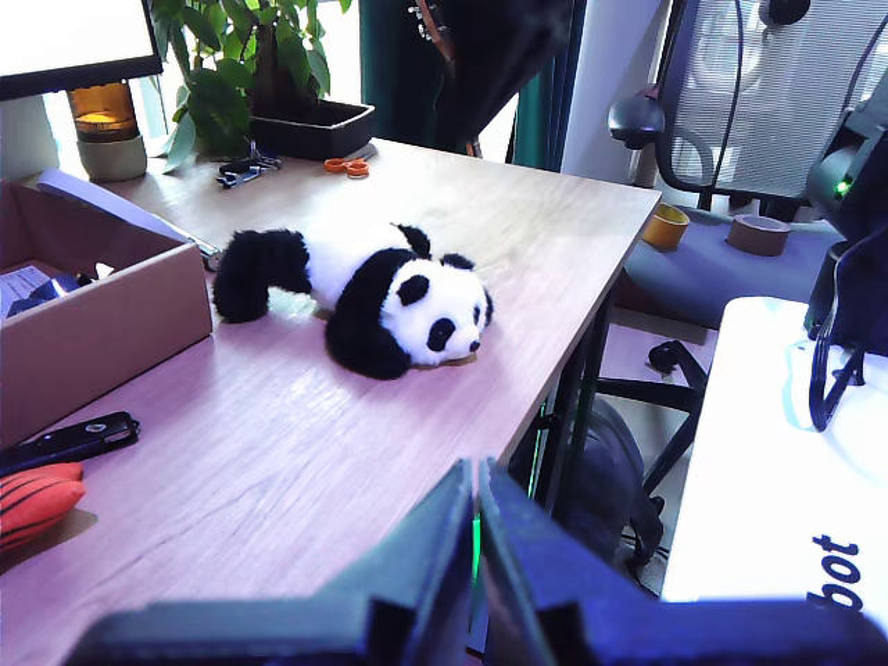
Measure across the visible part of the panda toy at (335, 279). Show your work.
True size ≈ 18.3 cm
Opposite edges: (232, 239), (480, 337)
Size in the image = √((480 - 232)² + (337 - 239)²) = 267 px
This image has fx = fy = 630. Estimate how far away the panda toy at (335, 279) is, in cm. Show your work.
Depth = focal length · true size / size in the image = 630 · 18.3 / 267 = 43.2 cm
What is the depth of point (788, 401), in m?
0.457
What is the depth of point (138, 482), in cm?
31.4
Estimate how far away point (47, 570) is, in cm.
26.8
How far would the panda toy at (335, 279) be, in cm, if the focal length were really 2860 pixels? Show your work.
Depth = focal length · true size / size in the image = 2860 · 18.3 / 267 = 196.0 cm
